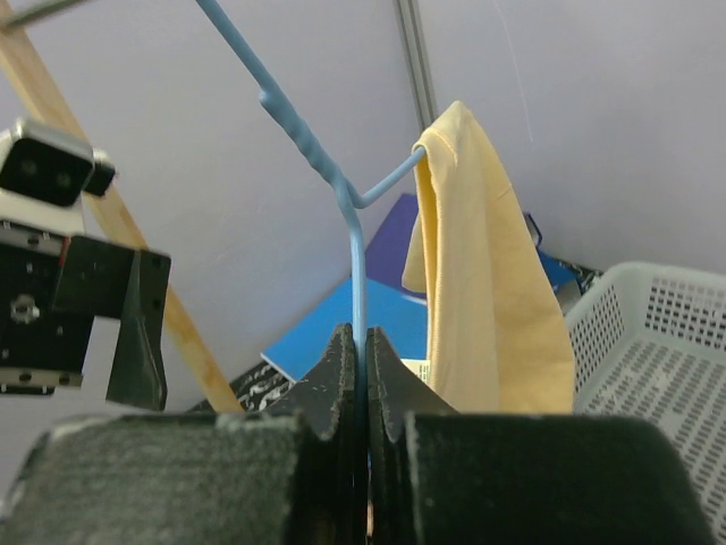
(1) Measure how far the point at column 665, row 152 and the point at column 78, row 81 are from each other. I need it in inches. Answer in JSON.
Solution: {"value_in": 31.0}
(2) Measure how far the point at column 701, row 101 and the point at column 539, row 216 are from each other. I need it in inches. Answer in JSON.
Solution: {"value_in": 12.9}
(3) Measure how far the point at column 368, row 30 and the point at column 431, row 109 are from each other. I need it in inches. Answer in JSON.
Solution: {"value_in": 7.7}
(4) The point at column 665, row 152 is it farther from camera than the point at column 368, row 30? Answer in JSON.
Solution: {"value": false}
